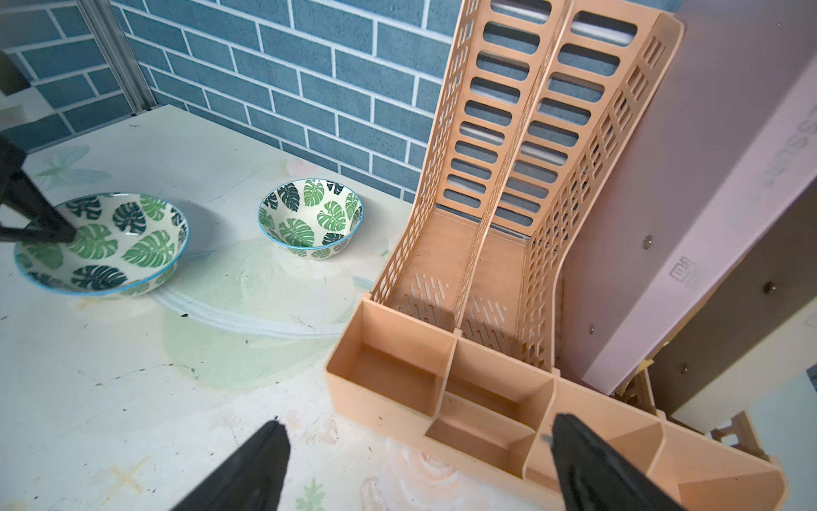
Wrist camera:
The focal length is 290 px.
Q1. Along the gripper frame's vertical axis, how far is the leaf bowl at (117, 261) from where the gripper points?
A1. Move 5.8 cm down.

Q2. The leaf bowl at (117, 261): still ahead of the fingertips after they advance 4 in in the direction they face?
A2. yes

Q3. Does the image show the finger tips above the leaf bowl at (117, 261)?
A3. No.

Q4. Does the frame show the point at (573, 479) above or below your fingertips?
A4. The point at (573, 479) appears below the fingertips in the frame.

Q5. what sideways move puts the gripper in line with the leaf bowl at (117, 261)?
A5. It's 34.5 cm left.

